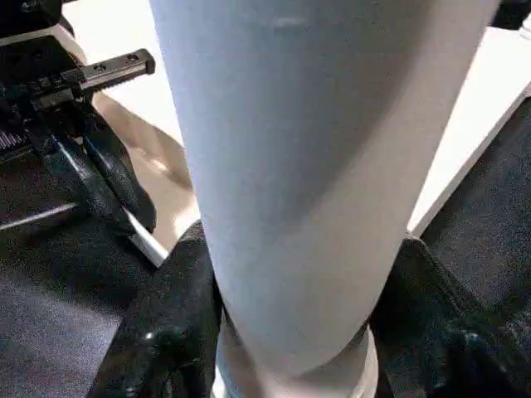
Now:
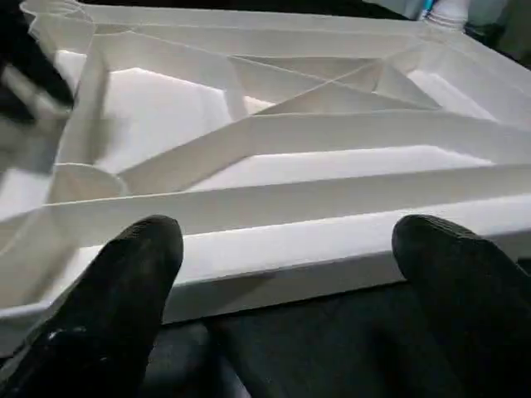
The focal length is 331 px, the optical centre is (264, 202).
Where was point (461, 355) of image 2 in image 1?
on the gripper
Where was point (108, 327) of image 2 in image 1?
on the gripper
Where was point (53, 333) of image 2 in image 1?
on the gripper
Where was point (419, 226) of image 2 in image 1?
on the gripper
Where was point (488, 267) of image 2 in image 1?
on the gripper
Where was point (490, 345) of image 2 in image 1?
on the gripper
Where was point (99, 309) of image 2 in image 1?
on the gripper
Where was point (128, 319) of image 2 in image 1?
on the gripper
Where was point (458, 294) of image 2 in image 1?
on the gripper
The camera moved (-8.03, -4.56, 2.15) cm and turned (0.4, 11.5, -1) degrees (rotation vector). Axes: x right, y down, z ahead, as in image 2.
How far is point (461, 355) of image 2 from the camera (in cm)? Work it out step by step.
In image 1: it moves with the camera, so can't triangulate
Depth by eye ≈ 7.7 cm
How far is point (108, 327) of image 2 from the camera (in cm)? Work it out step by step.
In image 1: it moves with the camera, so can't triangulate
Depth by eye ≈ 6.1 cm
